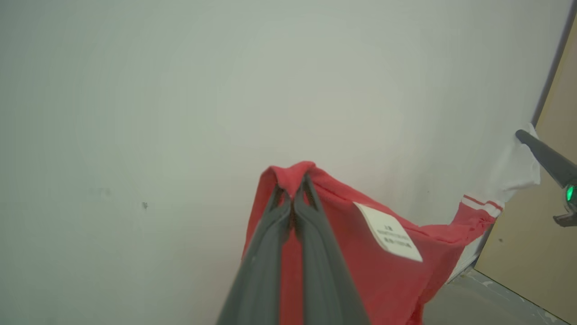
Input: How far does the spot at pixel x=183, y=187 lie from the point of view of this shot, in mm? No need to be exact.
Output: 227 mm.
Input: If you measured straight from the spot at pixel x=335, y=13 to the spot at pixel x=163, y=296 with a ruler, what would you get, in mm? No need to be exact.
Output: 399 mm.
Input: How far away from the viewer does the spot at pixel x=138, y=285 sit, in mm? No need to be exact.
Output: 226 mm.
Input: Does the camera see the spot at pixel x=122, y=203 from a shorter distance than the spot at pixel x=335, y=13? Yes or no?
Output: Yes.
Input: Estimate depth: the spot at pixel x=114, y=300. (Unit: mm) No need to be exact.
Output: 216 mm.
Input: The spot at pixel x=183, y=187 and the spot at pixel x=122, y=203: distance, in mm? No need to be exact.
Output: 54 mm.
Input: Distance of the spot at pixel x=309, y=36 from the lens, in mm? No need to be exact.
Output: 262 mm.
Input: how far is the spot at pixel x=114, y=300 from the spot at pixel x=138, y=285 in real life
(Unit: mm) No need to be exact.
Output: 25 mm.
